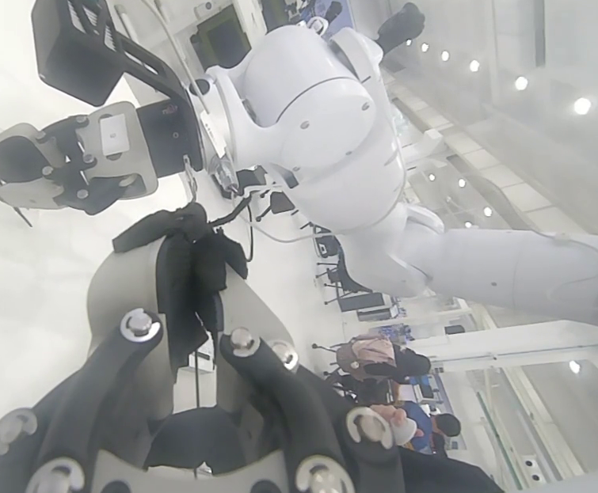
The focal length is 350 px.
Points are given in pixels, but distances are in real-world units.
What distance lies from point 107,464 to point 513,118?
652.0cm

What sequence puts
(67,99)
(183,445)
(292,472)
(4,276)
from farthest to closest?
(183,445)
(67,99)
(4,276)
(292,472)

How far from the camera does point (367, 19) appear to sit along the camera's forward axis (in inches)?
245.54

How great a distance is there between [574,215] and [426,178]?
1.793 m

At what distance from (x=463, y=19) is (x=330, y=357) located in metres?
5.091

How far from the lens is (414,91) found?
6.733m

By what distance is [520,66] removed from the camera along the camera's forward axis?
5.407m

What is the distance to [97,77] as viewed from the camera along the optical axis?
6.04 inches

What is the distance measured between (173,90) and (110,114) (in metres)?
0.073

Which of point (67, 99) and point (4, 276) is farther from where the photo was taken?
point (67, 99)

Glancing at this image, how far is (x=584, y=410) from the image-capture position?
5025mm

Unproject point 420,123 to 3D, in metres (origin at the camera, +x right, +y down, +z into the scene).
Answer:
(1.796, -1.981, 6.503)

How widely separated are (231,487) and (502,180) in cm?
640.8

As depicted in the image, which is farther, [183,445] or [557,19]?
[557,19]

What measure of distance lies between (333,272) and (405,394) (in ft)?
5.223

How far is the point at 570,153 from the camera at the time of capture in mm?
5246

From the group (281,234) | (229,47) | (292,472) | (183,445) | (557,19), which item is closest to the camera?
(292,472)

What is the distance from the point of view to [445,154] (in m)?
6.366

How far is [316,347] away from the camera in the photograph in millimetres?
4019

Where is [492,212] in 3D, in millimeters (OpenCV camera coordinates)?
(2523, -474, 5935)

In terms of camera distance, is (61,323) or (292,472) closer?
(292,472)

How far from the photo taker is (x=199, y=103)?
9.04 inches

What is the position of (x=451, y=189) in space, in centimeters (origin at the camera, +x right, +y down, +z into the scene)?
(213.5, -86.6, 626.3)
